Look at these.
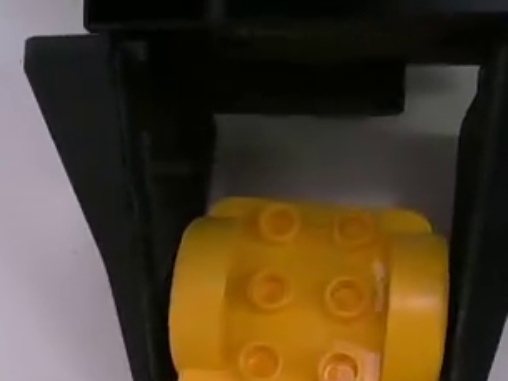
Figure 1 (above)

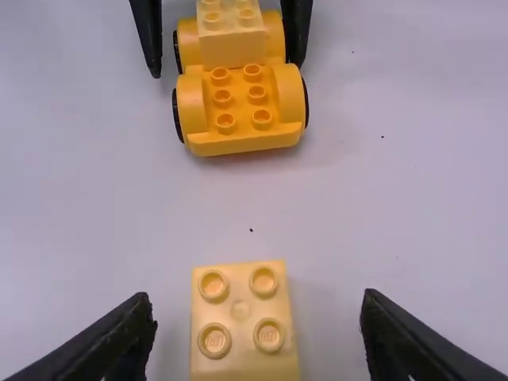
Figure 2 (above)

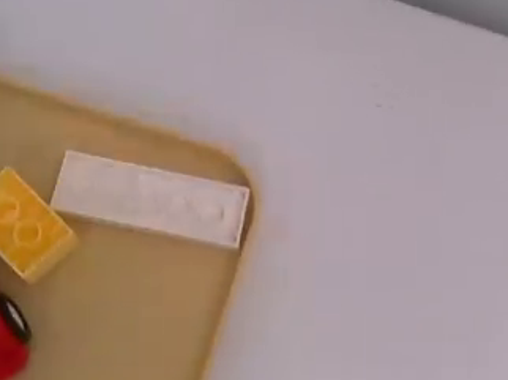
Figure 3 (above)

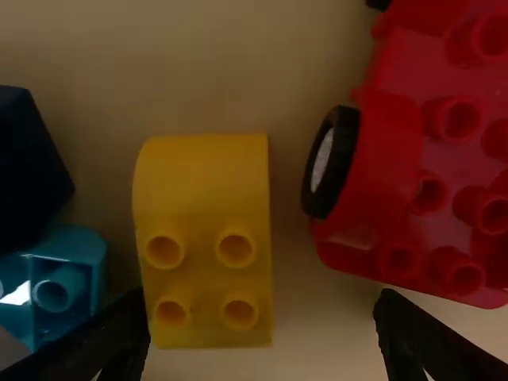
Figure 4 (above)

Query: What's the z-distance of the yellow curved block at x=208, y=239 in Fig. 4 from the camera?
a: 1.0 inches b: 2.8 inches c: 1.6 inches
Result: b
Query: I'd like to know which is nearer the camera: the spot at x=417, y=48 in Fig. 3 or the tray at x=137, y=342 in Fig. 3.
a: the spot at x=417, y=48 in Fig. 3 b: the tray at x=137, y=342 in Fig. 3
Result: b
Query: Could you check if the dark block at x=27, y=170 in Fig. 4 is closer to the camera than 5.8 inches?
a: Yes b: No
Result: a
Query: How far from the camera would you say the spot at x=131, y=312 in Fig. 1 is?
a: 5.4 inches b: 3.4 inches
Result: a
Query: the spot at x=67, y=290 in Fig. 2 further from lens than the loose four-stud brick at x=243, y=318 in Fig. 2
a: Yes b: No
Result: a
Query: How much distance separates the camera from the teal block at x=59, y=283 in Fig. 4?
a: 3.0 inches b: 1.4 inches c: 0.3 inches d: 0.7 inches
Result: a
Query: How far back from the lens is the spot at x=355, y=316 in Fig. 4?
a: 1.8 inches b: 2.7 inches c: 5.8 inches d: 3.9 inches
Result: d
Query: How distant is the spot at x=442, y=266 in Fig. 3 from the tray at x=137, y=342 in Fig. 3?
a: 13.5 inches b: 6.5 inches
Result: b
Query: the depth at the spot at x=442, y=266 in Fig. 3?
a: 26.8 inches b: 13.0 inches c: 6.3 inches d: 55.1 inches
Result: b
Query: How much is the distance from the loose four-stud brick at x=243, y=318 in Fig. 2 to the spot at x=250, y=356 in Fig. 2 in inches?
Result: 0.4 inches
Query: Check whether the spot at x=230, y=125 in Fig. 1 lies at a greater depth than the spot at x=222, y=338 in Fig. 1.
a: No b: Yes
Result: b
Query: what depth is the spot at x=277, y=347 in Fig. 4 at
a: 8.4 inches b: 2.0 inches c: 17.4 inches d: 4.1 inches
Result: d
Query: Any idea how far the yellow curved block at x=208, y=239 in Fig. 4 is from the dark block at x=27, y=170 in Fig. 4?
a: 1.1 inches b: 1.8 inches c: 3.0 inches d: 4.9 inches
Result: b
